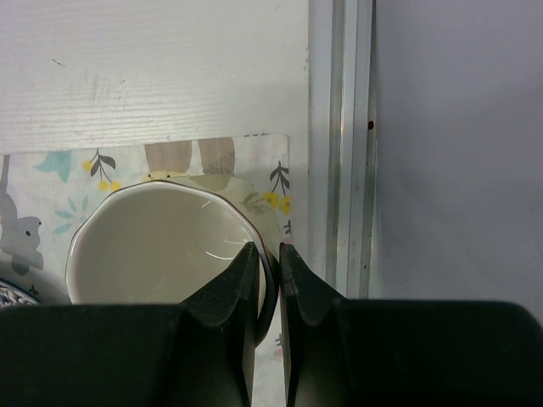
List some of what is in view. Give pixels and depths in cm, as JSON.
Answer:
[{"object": "cup", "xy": [153, 246], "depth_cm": 17.2}]

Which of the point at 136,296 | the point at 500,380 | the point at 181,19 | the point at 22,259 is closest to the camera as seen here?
the point at 500,380

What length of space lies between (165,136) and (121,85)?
4.6cm

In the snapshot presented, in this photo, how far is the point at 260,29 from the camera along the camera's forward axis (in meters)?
0.233

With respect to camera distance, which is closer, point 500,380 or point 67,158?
point 500,380

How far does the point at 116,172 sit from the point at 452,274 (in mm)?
235

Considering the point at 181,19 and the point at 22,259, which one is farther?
the point at 22,259

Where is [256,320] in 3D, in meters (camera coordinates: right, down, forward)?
(-0.005, 0.046, 0.128)

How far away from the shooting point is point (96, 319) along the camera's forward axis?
0.108 feet

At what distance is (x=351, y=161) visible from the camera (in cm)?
26.0

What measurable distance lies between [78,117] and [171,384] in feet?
0.817

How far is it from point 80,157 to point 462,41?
25.2 centimetres

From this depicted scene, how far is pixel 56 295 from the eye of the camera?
259 millimetres

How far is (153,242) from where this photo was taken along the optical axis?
172 mm

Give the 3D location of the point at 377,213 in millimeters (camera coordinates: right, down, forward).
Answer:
(94, 9, 286)

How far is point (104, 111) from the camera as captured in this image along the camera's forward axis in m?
0.238

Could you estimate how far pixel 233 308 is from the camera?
74 millimetres

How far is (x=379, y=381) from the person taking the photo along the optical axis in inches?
1.13
